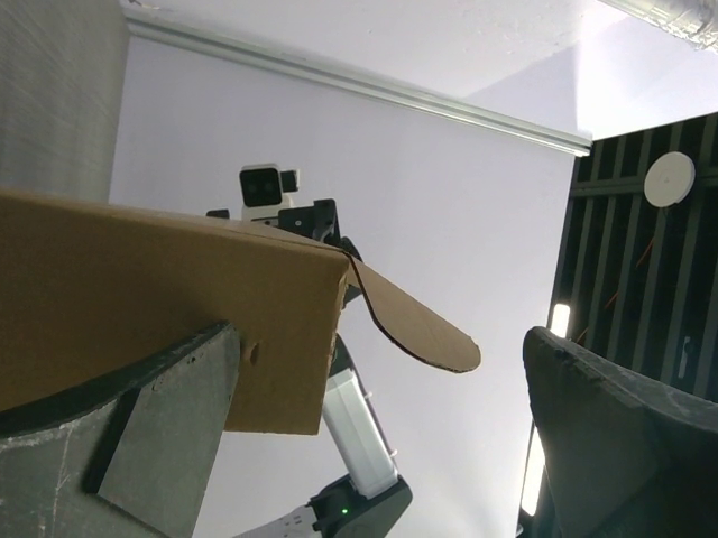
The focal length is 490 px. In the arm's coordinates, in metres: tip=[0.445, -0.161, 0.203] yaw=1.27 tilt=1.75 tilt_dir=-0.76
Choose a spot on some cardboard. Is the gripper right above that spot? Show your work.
Cardboard: at (62, 285)
Where the gripper would land: (309, 327)
Offset right in the image ≈ -0.007 m
Offset up in the image ≈ -0.009 m (measured in the arm's xy plane; from this camera angle, the point appears above the landing spot)
Image right, in the arm's axes = (cos(yaw), sin(yaw)) = (cos(1.27), sin(1.27)) = (0.296, 0.955)
Image up, in the arm's axes = (-sin(yaw), cos(yaw)) = (-0.955, 0.296)
Move = offset right × image right + offset up × image up = -0.007 × (0.296, 0.955) + (-0.009) × (-0.955, 0.296) = (0.007, -0.009) m
Goal = tip + move = (0.445, -0.161) + (0.007, -0.009) = (0.452, -0.170) m
Distance to move = √(0.007² + (-0.009)²) = 0.011 m
Lined up (within 0.02 m)? 0.011 < 0.02, so yes
